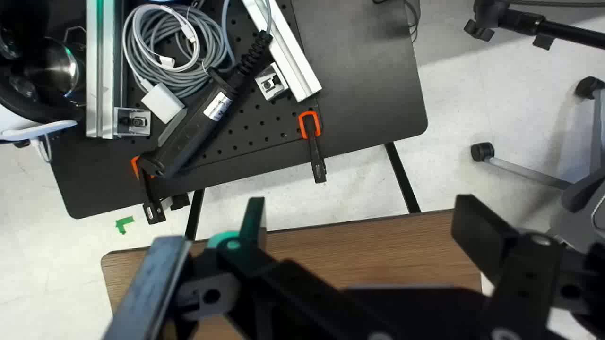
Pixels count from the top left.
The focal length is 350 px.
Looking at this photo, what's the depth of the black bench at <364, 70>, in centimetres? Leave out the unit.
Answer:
52.6
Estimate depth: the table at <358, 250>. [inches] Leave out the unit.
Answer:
22.6
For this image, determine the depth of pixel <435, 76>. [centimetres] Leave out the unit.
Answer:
118.6
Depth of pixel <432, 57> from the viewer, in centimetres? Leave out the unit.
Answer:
117.6
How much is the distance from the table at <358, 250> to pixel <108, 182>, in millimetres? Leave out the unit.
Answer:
423
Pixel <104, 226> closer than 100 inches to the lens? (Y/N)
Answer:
Y
